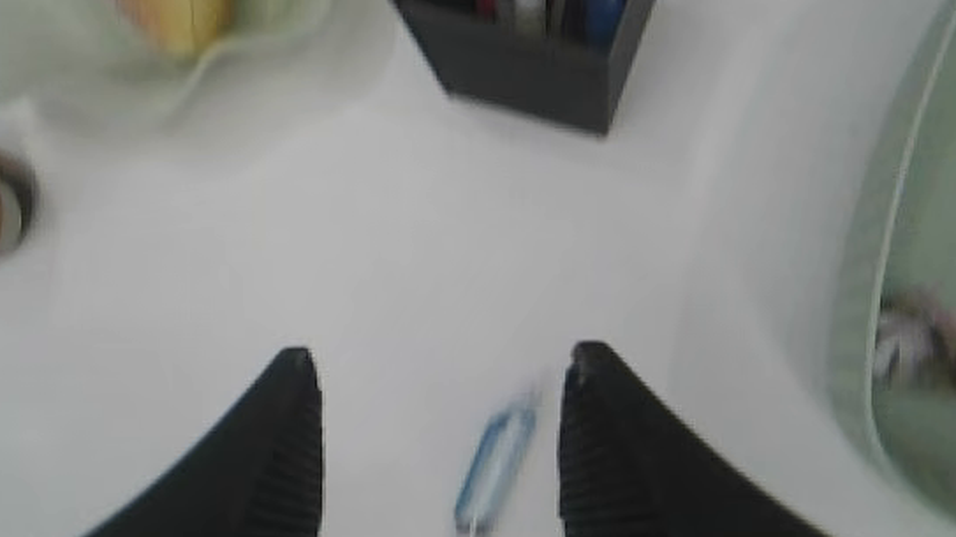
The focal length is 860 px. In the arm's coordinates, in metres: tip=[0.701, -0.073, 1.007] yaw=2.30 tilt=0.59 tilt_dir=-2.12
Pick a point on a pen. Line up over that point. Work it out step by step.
Pen: at (479, 506)
Going straight down, the gripper lands at: (534, 326)
Error right in the image ≈ -0.022 m
Error up in the image ≈ -0.065 m
Image right, in the arm's axes = (cos(yaw), sin(yaw)) = (cos(2.30), sin(2.30)) = (-0.666, 0.746)
Image up, in the arm's axes = (-sin(yaw), cos(yaw)) = (-0.746, -0.666)
Move = error right × image right + error up × image up = -0.022 × (-0.666, 0.746) + (-0.065) × (-0.746, -0.666) = (0.063, 0.027) m
Goal = tip + move = (0.701, -0.073) + (0.063, 0.027) = (0.764, -0.046) m
Length of the move = √(0.063² + 0.027²) = 0.069 m
Already lined up (within 0.02 m)? 0.069 ≥ 0.02, so no
